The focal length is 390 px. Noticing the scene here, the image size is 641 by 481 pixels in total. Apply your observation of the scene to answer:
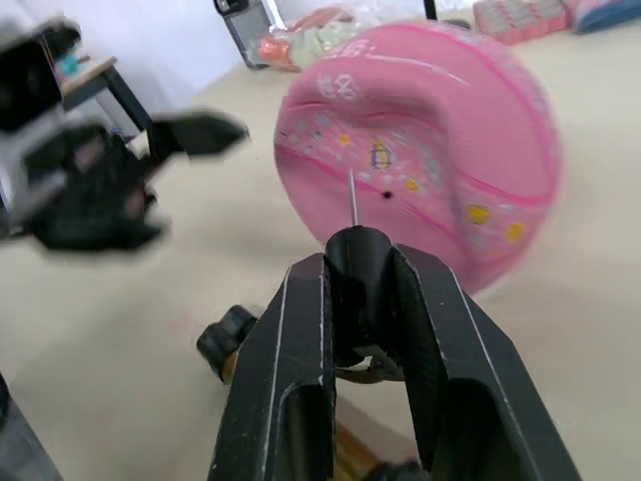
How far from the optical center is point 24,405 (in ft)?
1.126

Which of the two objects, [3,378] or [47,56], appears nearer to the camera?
[47,56]

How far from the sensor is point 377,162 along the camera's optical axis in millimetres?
234

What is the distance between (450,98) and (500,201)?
56mm

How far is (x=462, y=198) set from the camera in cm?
19.6

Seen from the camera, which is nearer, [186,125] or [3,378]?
[186,125]

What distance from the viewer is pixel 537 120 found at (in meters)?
0.181

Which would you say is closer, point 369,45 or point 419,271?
point 419,271

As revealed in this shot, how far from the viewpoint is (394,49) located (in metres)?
0.202

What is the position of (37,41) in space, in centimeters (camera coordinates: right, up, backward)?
(-14.3, 9.8, -19.6)

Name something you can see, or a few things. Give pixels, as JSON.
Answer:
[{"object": "needle", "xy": [353, 196]}]

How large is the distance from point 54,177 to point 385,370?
20.2 cm

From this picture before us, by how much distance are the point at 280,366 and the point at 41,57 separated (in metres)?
0.223

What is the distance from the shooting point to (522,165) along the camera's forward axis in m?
0.183

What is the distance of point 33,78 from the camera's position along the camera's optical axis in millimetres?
196

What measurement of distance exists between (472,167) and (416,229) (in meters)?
0.050

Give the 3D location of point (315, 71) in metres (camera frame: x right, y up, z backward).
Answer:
(-0.003, 0.098, -0.234)

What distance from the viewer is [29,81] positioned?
0.195m
